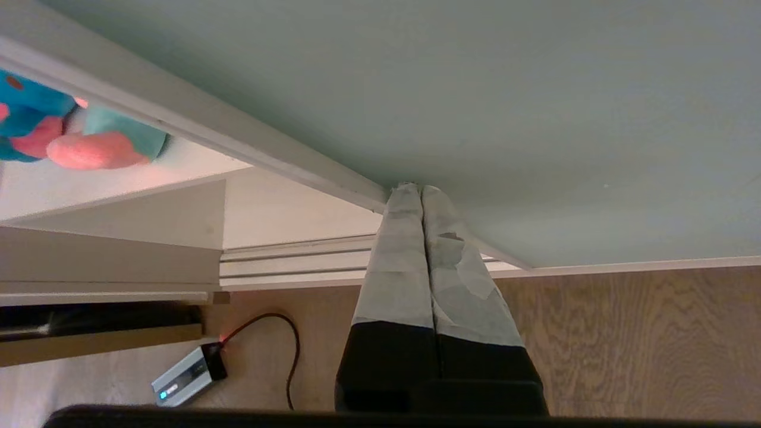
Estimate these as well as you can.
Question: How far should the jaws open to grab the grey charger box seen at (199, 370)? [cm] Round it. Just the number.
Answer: 11

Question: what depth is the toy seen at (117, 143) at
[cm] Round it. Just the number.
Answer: 37

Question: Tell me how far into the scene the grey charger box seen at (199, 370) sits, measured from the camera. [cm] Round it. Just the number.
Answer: 102

